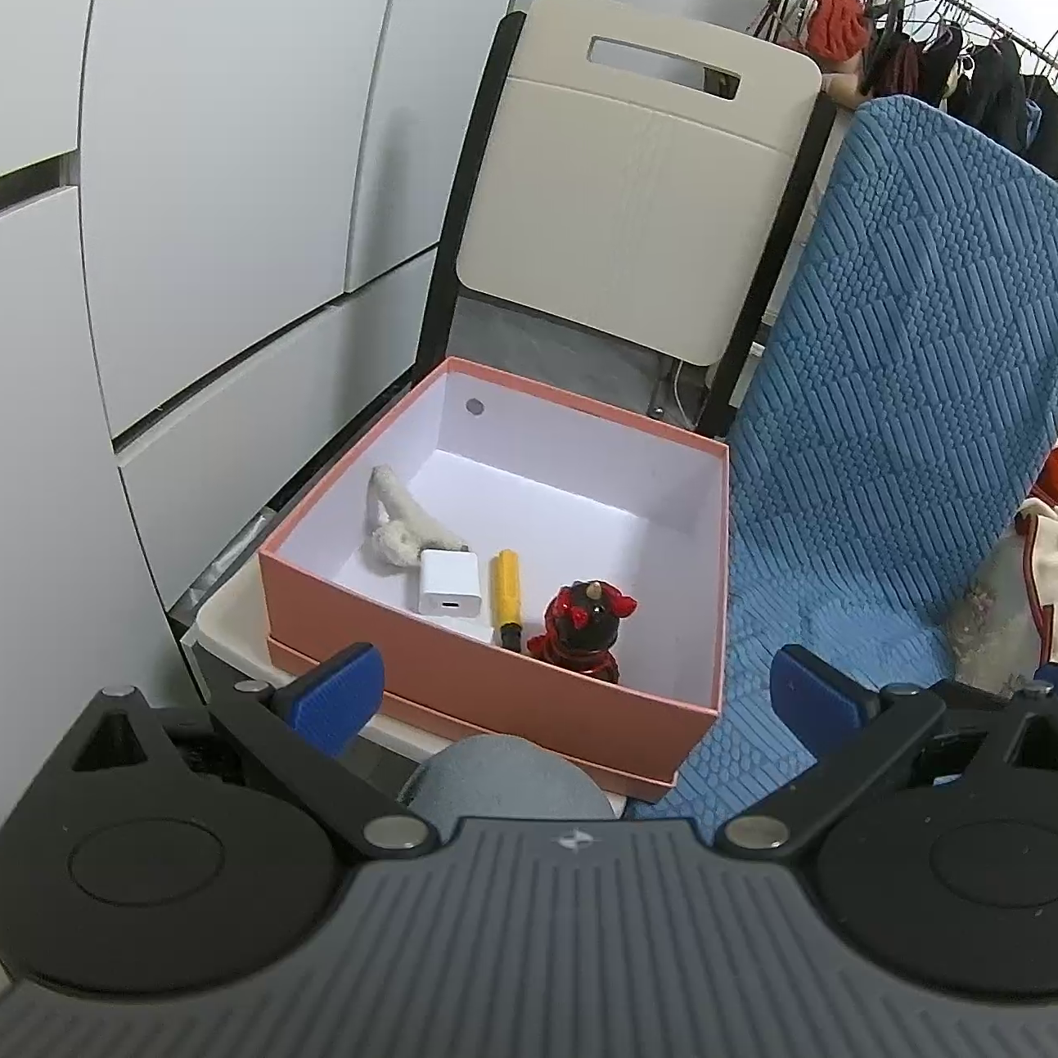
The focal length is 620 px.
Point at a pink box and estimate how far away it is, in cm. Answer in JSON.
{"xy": [491, 674], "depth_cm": 37.7}
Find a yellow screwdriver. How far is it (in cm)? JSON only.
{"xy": [507, 596], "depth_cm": 53.3}
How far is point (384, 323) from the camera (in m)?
0.816
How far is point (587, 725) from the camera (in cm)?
39.1
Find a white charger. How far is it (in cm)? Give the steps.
Pixel: (450, 582)
Opposite edges: (419, 581), (481, 586)
Apparent span = √((481 − 419)² + (586 − 581)²) = 62 px
Real span ≈ 5.2 cm
Depth = focal length × real span ÷ apparent span = 620 × 5.2 ÷ 62 = 52.0 cm
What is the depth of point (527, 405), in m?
0.641
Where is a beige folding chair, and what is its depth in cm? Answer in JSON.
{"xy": [630, 175], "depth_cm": 53.9}
